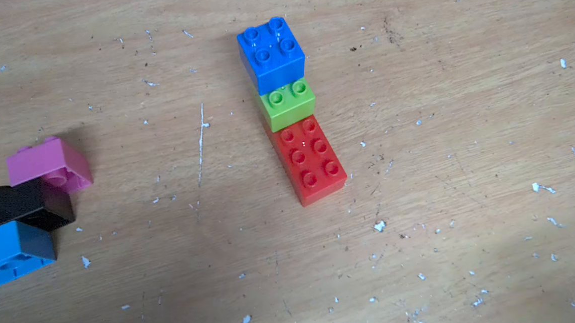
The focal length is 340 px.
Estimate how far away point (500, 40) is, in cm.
28.1
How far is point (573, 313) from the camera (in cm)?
21.3
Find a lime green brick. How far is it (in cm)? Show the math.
Location: (285, 104)
Edge pixels: (264, 115), (313, 93)
Span in the image = √((313 − 264)² + (115 − 93)²) = 54 px
Actual span ≈ 3.3 cm
Distance from the camera = focal length × actual span / span in the image = 340 × 3.3 / 54 = 20.8 cm
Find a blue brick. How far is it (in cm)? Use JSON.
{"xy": [5, 252], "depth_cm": 18.1}
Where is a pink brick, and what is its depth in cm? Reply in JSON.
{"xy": [52, 160], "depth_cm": 19.9}
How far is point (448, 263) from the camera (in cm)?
22.0
